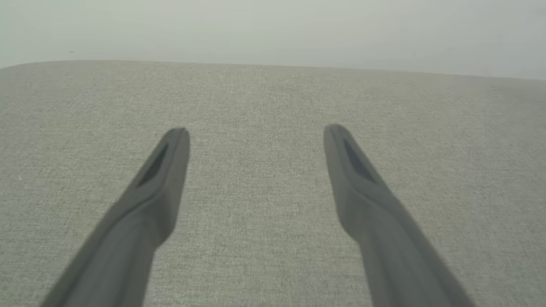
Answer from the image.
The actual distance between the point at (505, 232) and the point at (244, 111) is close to 257 mm.
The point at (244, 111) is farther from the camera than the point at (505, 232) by 113 mm.
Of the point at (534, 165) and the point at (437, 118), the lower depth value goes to the point at (534, 165).
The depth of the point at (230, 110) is 372 mm.
